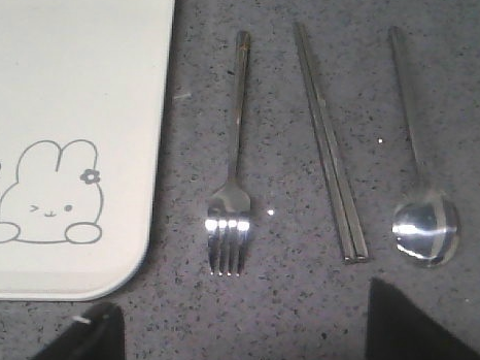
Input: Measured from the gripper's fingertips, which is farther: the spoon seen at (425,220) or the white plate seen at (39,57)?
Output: The white plate.
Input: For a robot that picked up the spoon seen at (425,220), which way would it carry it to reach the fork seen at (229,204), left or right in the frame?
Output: Left.
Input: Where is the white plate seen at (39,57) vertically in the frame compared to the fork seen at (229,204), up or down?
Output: Up.
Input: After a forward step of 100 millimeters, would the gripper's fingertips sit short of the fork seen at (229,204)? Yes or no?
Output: Yes.
